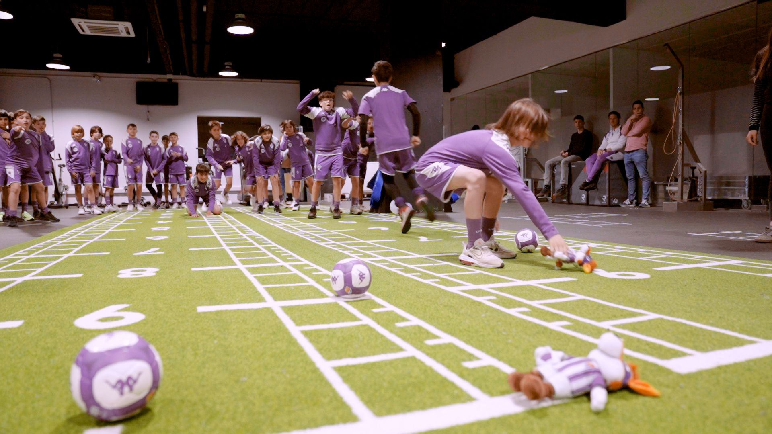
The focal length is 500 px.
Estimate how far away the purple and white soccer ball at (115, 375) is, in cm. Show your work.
Endpoints: (70, 374), (162, 374)
True size ~ 20.5 cm
Size in the image = 162 - 70 = 92 px
Distance from the camera = focal length * true size / size in the image = 500 * 20.5 / 92 = 111.4 cm
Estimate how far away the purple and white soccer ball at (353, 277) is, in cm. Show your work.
Endpoints: (330, 277), (371, 277)
True size ~ 18.3 cm
Size in the image = 371 - 330 = 41 px
Distance from the camera = focal length * true size / size in the image = 500 * 18.3 / 41 = 223.2 cm
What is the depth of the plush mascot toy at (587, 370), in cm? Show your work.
Endpoints: (508, 376), (659, 395)
True size ~ 36.5 cm
Size in the image = sqrt((659 - 508)**2 + (395 - 376)**2) = 152 px
Distance from the camera = focal length * true size / size in the image = 500 * 36.5 / 152 = 120.1 cm
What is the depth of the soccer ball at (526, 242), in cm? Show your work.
Endpoints: (526, 228), (526, 252)
True size ~ 18.3 cm
Size in the image = 252 - 228 = 24 px
Distance from the camera = focal length * true size / size in the image = 500 * 18.3 / 24 = 381.2 cm
